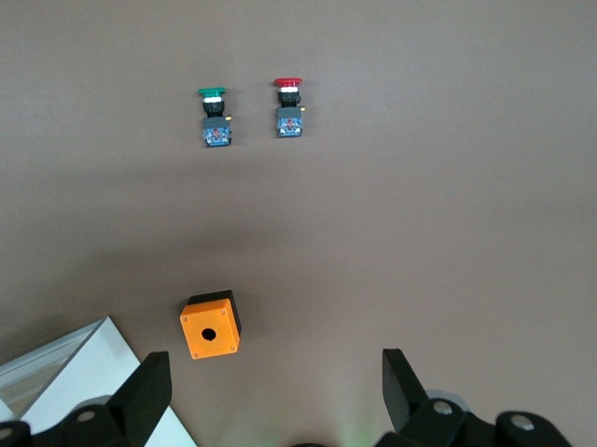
The camera is separated from point (187, 258) by 57.7 centimetres.
The z-distance from the camera to point (225, 387) is 65.0 centimetres.
In this image, the depth of point (121, 236) is roughly 56.3 centimetres.
The straight-line distance between point (121, 236) and point (90, 398) is 23.1 centimetres.
Between point (531, 318) and point (90, 398), the object deeper in the scene is point (531, 318).
Between point (20, 75) and point (286, 342), the one lying at greater depth is point (286, 342).
The real-world distance between point (225, 387) and point (531, 318) is approximately 56.0 centimetres.
